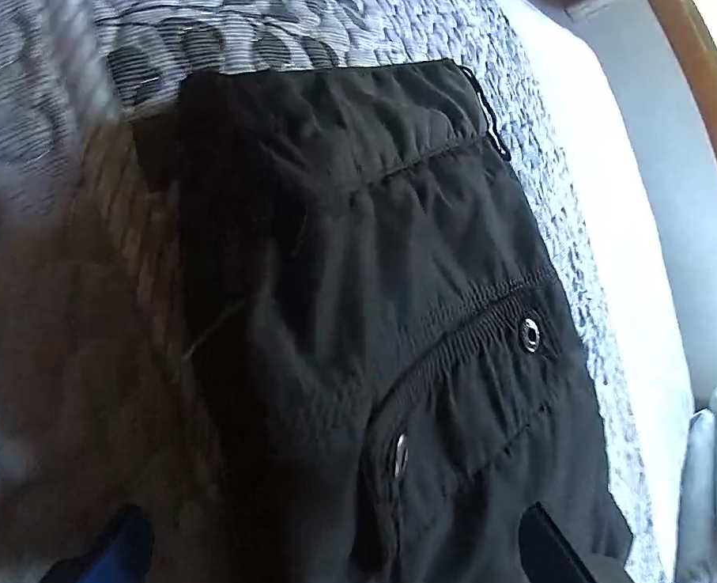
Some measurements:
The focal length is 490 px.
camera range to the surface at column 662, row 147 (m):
1.673
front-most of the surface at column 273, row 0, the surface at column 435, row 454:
surface at column 435, row 454
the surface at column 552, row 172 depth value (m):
0.520
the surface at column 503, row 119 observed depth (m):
0.427
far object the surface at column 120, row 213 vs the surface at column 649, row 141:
surface at column 649, row 141
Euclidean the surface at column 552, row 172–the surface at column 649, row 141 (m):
1.609
